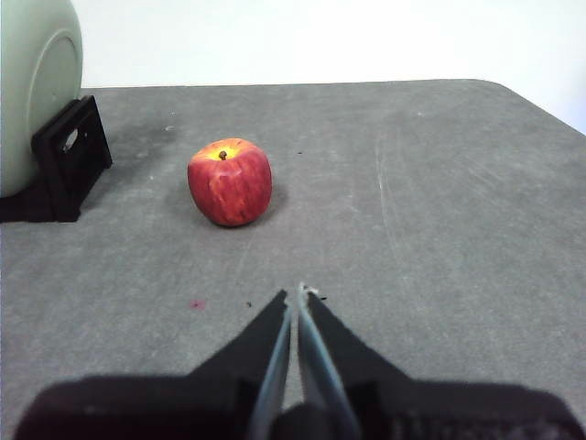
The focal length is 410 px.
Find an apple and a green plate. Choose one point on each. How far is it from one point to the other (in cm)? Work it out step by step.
Apple: at (230, 182), depth ≈ 33.4 cm
Green plate: at (37, 92), depth ≈ 32.6 cm
Difference in the image plane ≈ 16.6 cm
Depth difference = 33.4 − 32.6 = 0.8 cm
Distance = √(difference in the image plane² + depth difference²) = √(16.6² + 0.8²) = 16.6 cm
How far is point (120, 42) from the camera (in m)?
0.672
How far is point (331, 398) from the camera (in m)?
0.082
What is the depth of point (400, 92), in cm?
69.6
